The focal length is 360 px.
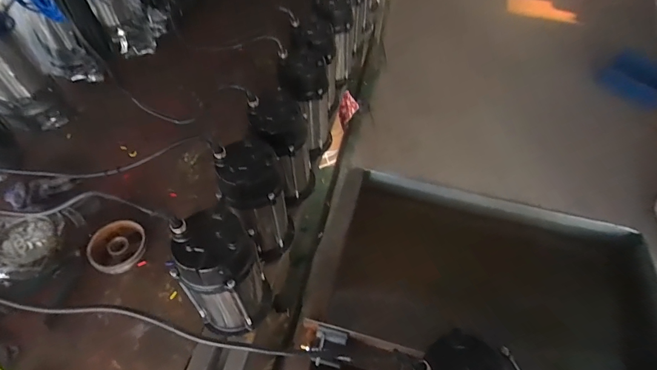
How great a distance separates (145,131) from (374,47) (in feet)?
6.024

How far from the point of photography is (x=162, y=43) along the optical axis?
1306mm

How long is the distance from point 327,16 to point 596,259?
955 millimetres

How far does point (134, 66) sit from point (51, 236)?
68.2 centimetres

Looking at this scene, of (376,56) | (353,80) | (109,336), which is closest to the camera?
(109,336)

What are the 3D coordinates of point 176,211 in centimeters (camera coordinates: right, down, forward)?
(-38.2, 6.8, 90.7)

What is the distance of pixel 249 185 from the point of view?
0.605m

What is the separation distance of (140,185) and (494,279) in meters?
0.991

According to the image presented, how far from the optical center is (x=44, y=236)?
798 millimetres

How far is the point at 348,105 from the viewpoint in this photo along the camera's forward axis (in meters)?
2.026

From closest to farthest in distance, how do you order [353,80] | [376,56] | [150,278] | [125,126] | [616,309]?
[150,278], [616,309], [125,126], [353,80], [376,56]

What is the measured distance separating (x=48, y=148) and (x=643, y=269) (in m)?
1.577

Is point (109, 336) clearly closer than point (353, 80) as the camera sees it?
Yes

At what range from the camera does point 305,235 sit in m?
1.717

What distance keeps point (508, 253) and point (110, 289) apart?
0.975m

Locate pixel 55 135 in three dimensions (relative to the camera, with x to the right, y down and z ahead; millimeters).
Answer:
(-781, -141, 1032)

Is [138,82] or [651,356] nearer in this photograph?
[651,356]

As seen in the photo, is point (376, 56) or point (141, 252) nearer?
point (141, 252)

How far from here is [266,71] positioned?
120.1cm

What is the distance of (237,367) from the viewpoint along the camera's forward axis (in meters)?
0.668

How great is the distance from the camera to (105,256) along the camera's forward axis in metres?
0.792

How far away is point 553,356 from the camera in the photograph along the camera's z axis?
0.970 m

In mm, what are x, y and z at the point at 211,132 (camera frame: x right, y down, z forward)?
(-350, -157, 1082)
